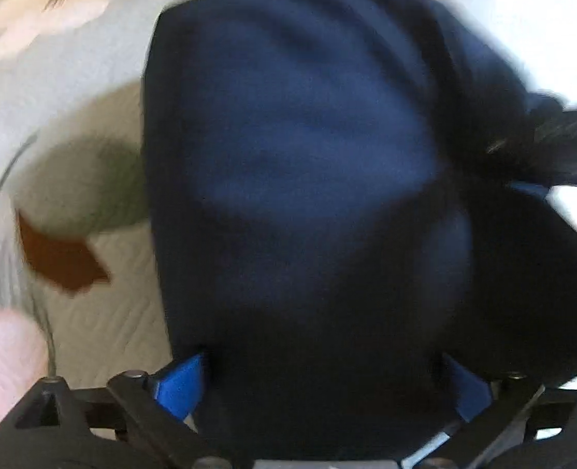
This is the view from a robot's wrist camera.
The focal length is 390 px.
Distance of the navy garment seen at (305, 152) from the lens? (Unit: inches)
~5.5 inches

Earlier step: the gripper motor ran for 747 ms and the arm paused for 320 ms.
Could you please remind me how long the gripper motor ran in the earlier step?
The gripper motor ran for 747 ms.

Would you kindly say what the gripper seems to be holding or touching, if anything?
Dark navy fabric

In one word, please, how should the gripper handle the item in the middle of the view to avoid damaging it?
Gently

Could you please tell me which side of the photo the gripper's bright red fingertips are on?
The coloured parts of the gripper's fingertips are blue rather than red, and they appear on both the left and right.

